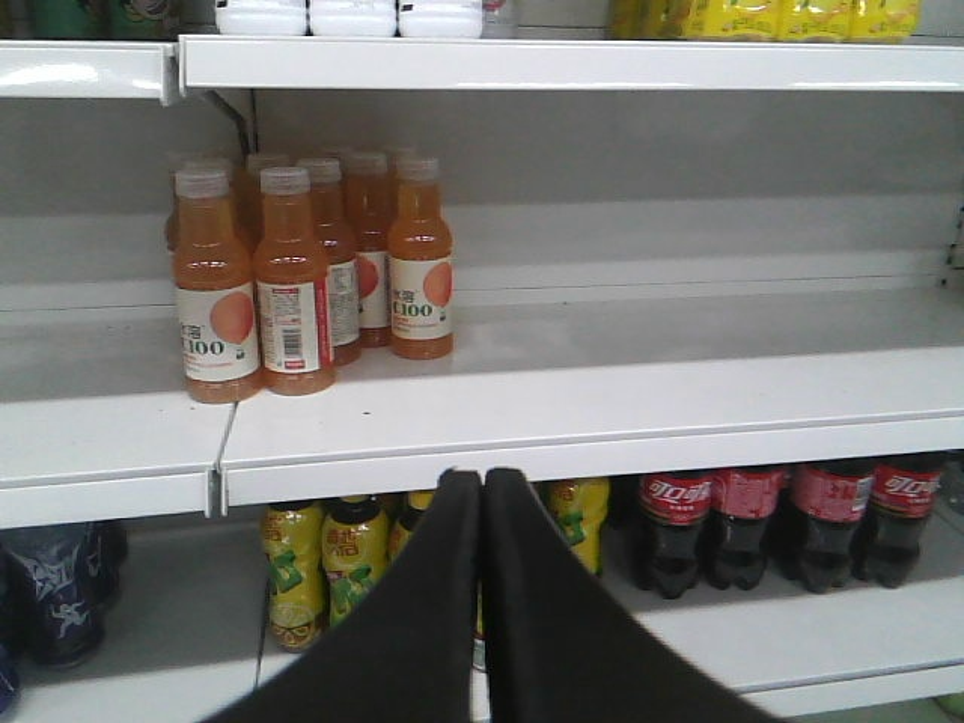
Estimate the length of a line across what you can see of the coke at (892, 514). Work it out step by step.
Physical size ≈ 6.5 cm
Endpoints: (869, 508), (925, 523)
Size in pixels = √((925 - 869)² + (523 - 508)²) = 58 px
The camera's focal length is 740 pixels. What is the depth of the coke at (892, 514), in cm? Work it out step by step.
Distance from the camera = focal length · physical size / size in pixels = 740 · 6.5 / 58 = 82.9 cm
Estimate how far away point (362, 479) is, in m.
0.582
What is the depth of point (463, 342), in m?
0.797
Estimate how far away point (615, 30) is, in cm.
78.3
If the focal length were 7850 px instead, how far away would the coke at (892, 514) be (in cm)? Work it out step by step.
Distance from the camera = focal length · physical size / size in pixels = 7850 · 6.5 / 58 = 879.7 cm
